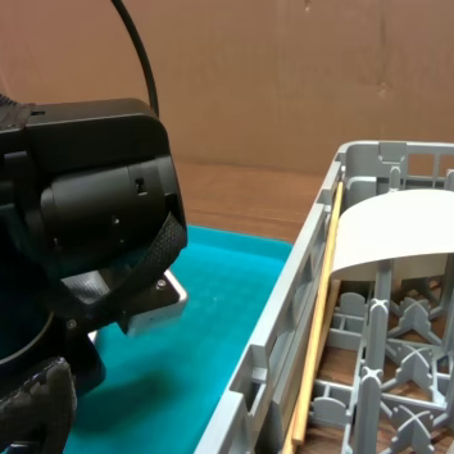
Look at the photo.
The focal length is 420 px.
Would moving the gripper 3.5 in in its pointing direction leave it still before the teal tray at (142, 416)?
yep
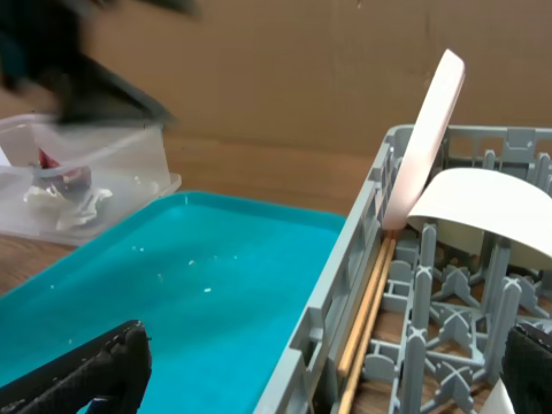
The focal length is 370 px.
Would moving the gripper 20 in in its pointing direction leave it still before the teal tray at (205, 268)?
nope
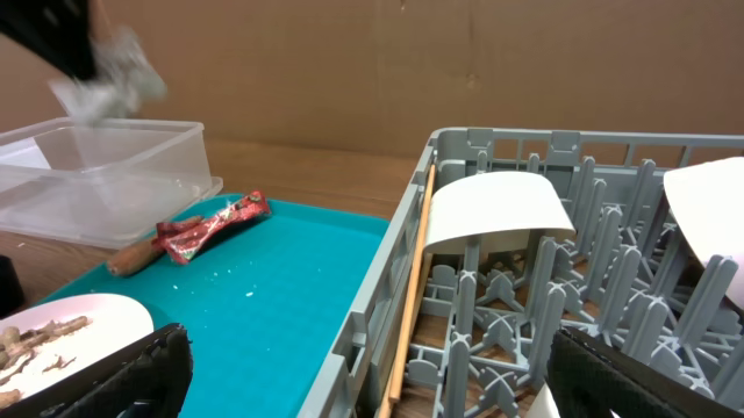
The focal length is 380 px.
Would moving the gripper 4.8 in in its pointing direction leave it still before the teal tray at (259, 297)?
yep
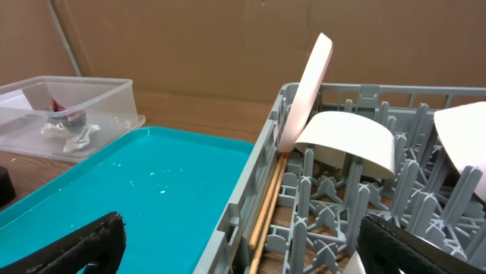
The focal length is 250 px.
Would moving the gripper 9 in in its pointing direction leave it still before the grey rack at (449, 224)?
nope
